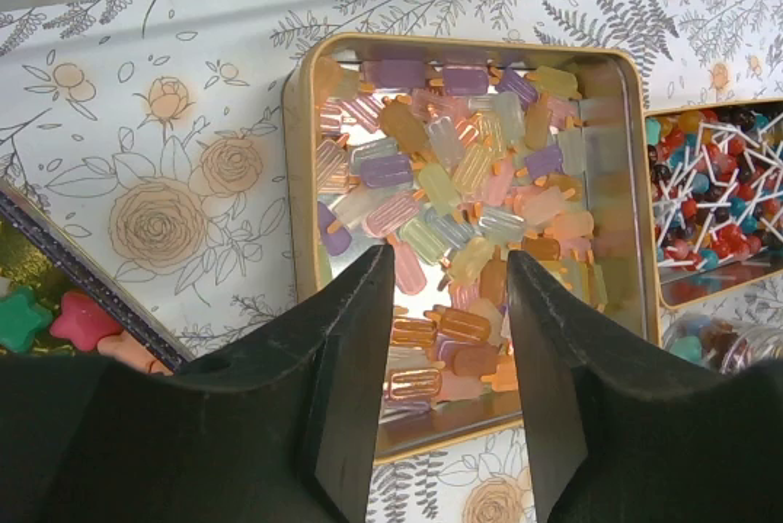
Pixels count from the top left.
Query: What side-to-side motion aligns the claw with the jar at x=719, y=345?
Options: 168 millimeters to the left | 168 millimeters to the right
Result: 168 millimeters to the right
